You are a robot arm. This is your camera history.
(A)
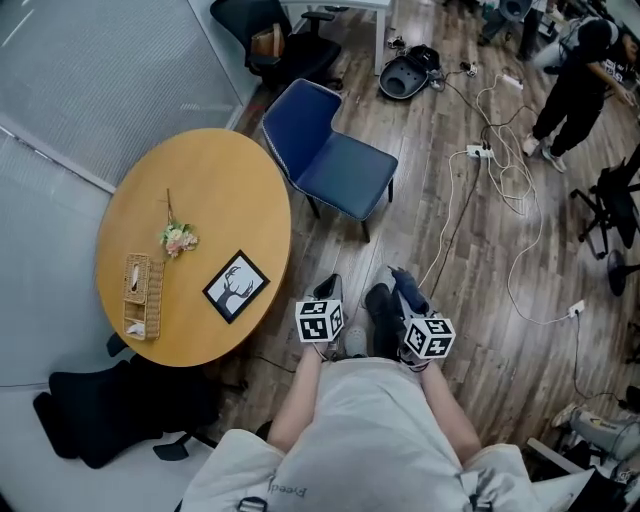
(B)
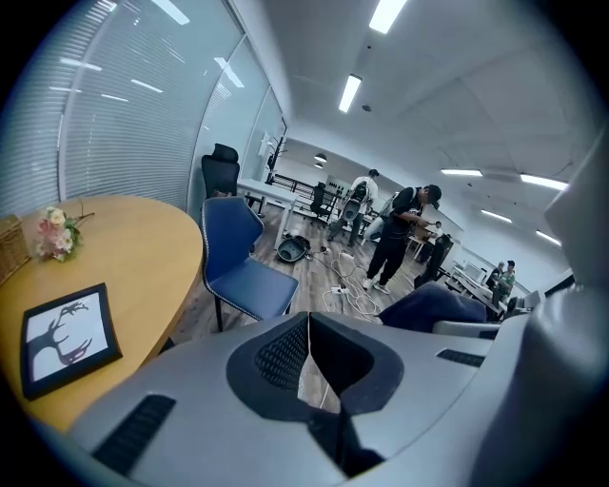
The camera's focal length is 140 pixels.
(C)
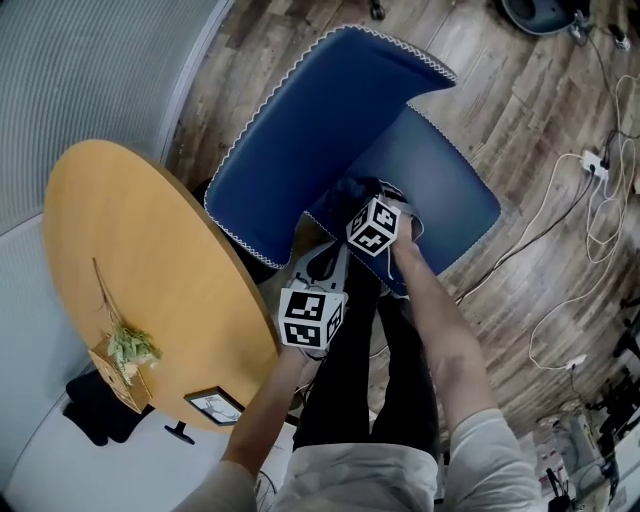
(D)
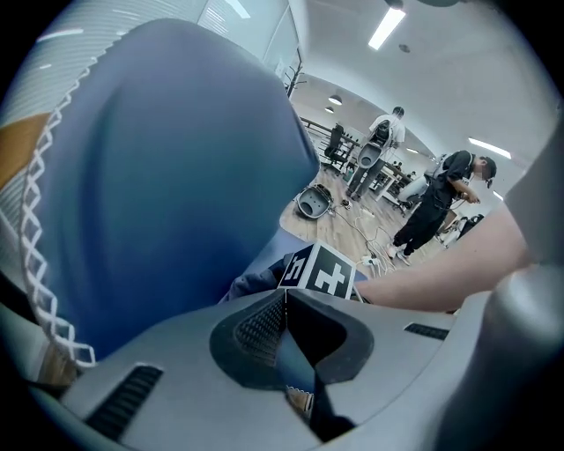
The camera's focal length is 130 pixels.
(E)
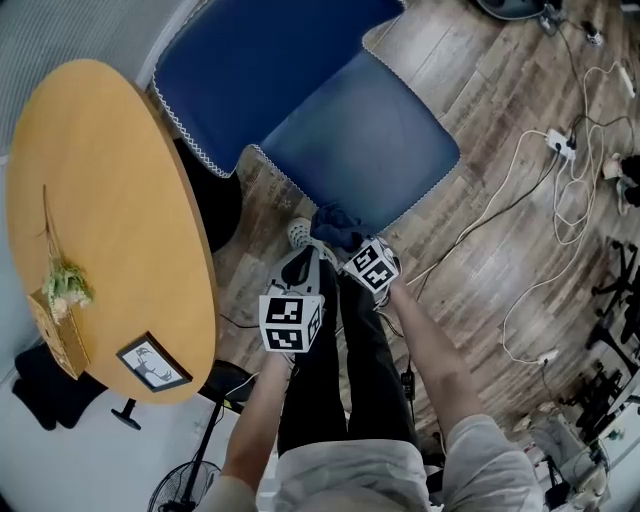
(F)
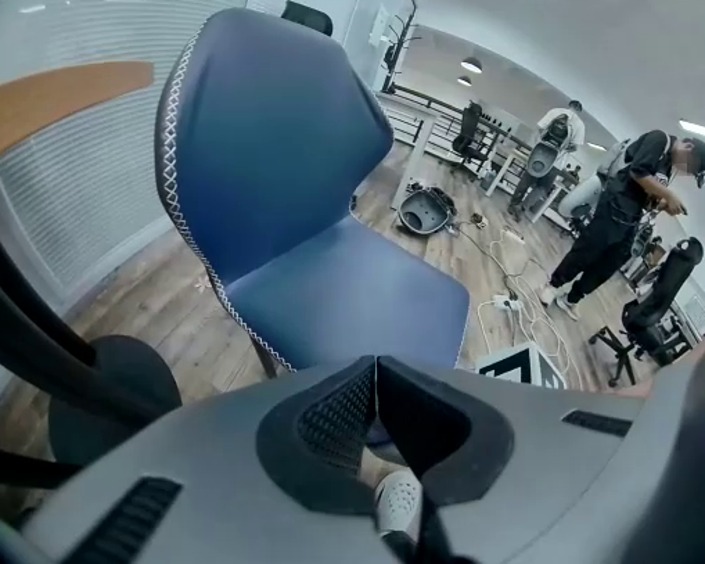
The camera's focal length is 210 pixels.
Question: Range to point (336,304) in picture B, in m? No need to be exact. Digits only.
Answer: 1.4

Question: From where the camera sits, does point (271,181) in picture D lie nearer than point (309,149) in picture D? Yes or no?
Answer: yes

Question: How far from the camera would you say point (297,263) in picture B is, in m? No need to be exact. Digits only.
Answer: 1.9

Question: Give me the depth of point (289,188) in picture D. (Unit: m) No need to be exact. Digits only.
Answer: 0.3

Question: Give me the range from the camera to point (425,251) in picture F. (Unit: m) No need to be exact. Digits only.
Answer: 1.2

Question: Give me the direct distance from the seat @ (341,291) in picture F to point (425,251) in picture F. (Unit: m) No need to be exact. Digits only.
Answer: 1.0

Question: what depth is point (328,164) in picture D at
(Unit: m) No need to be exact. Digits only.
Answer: 3.3

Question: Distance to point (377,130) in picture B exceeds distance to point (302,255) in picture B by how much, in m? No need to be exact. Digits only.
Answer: 1.3

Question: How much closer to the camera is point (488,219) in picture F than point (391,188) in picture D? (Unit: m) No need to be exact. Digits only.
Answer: 1.8

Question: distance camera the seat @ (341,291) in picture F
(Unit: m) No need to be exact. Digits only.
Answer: 0.4

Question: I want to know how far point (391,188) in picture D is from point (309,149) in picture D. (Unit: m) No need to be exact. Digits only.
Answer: 5.1

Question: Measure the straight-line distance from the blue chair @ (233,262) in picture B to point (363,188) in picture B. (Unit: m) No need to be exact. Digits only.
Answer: 2.8

